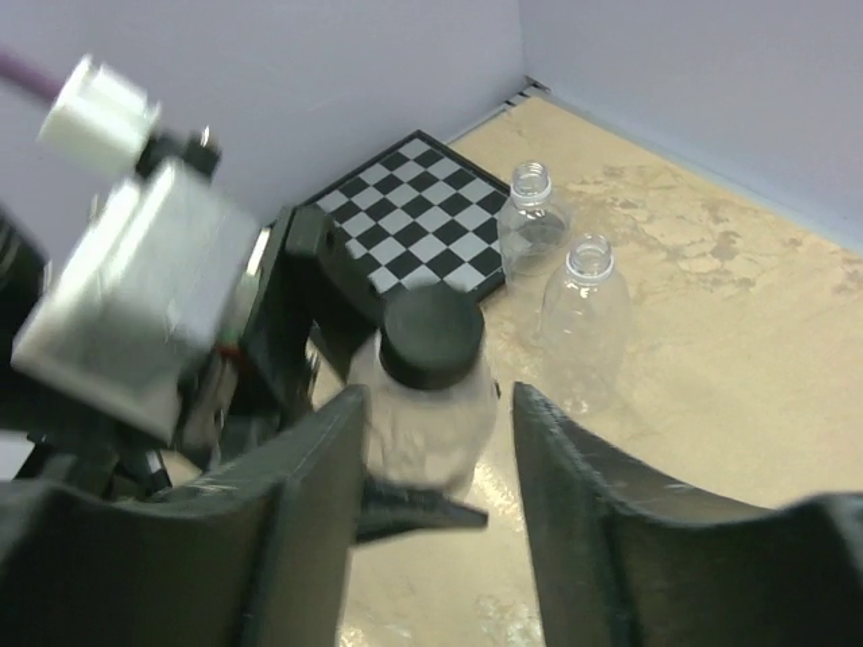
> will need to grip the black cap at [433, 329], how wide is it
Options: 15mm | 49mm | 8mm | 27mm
27mm
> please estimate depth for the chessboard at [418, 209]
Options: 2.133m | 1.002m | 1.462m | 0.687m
0.687m
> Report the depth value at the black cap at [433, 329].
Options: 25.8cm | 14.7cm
14.7cm
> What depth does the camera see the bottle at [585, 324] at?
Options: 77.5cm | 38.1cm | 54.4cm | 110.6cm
38.1cm
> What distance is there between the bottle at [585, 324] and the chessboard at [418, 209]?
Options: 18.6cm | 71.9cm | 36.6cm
36.6cm
